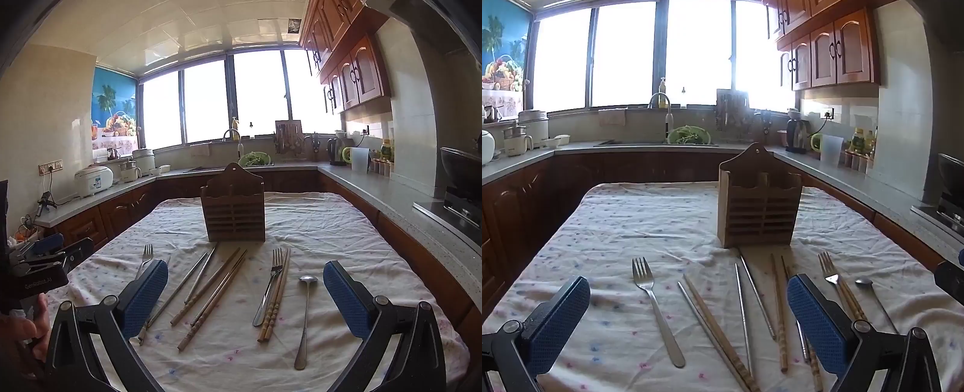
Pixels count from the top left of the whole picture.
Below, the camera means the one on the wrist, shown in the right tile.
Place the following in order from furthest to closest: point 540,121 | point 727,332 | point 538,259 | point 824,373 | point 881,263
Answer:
point 540,121
point 881,263
point 538,259
point 727,332
point 824,373

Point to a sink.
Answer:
(662, 142)

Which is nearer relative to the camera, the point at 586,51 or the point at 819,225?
the point at 819,225

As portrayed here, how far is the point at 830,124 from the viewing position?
5.646 feet

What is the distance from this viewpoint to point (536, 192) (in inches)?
41.87

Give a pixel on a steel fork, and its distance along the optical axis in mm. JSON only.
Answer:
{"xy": [656, 305], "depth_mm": 272}

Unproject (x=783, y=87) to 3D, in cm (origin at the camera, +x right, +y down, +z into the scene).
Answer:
(54.7, -93.6, 190.2)

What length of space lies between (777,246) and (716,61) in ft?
6.628

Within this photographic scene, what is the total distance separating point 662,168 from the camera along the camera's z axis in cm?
143.0

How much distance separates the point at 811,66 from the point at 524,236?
2060 millimetres

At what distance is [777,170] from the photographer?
1.571ft

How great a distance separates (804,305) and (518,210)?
52.27 inches

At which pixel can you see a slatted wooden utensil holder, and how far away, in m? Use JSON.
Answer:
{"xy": [759, 206], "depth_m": 0.423}

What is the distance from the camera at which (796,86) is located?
166.5cm

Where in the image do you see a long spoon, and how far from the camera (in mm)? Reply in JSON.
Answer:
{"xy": [864, 284], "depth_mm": 334}

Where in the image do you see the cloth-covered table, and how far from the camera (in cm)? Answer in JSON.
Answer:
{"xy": [628, 223], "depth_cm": 49.0}

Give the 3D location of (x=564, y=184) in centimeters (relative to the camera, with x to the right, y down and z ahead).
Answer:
(-103.8, -8.5, 132.9)

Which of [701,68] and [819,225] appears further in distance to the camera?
[701,68]

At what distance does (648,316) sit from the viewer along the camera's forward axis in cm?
25.2

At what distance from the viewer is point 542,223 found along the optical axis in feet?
3.700

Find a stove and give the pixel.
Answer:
(959,219)

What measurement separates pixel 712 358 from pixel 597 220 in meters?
0.406

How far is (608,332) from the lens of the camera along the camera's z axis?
215 mm
